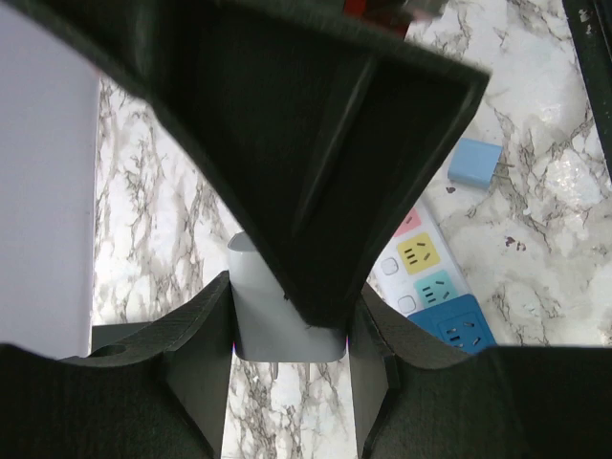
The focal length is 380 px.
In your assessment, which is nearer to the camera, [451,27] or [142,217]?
[451,27]

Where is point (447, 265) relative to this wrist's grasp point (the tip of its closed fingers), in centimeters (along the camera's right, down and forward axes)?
(14.2, 1.2, 21.7)

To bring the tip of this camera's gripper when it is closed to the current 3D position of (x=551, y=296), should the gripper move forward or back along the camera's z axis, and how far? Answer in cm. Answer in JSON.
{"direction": "forward", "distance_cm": 20.2}

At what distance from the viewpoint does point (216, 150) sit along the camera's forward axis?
8.2 centimetres

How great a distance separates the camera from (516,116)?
389 millimetres

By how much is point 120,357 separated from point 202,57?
59 millimetres

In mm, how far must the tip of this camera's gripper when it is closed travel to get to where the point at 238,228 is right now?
373

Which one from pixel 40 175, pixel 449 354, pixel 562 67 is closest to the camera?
pixel 449 354

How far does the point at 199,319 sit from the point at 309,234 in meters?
0.036

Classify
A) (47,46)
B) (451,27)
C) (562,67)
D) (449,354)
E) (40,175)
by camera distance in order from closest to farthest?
(449,354)
(562,67)
(451,27)
(40,175)
(47,46)

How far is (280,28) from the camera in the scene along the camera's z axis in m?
0.073

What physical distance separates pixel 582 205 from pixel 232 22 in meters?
0.393

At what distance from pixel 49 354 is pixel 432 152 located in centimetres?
65.2

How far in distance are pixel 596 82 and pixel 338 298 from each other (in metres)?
0.411

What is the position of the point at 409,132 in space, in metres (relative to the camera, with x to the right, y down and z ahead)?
(0.023, -0.023, 0.086)

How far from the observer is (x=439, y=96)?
0.078 meters

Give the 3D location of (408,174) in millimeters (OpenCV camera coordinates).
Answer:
(23, -14, 88)

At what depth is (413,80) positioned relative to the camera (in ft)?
0.263

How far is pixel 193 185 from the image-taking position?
556 mm

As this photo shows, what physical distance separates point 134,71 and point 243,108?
22mm

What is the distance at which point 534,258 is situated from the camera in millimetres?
362

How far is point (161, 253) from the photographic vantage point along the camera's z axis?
561 millimetres

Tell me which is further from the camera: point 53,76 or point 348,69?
point 53,76

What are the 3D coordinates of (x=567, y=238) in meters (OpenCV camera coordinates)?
(0.246, 0.004, 0.353)

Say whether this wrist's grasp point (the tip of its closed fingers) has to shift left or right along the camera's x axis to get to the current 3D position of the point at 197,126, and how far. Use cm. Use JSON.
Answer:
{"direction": "left", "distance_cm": 1.7}

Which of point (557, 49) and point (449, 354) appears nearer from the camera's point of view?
point (449, 354)

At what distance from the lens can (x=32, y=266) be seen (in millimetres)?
546
